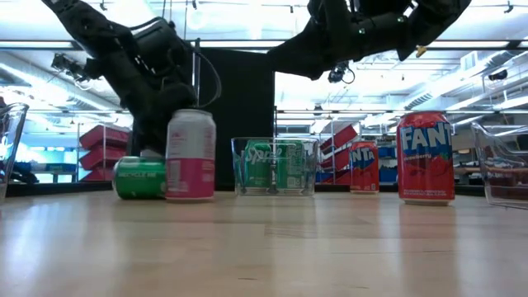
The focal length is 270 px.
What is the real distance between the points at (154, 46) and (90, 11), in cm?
10.2
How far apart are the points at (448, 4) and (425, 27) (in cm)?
3.6
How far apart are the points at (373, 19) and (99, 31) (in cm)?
40.1
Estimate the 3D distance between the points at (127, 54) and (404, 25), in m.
0.416
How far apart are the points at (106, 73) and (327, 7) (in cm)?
33.6
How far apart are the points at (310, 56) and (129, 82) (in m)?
0.273
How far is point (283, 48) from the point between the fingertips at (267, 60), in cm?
3.9
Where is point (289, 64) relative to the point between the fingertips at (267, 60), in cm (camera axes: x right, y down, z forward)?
3.6, -0.1, 2.5
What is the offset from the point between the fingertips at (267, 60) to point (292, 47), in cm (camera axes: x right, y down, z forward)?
3.4, -0.7, -3.5
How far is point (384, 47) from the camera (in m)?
0.398
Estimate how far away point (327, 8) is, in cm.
31.5
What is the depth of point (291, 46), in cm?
37.4
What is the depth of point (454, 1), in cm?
36.4
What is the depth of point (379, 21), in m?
0.382
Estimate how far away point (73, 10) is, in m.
0.400
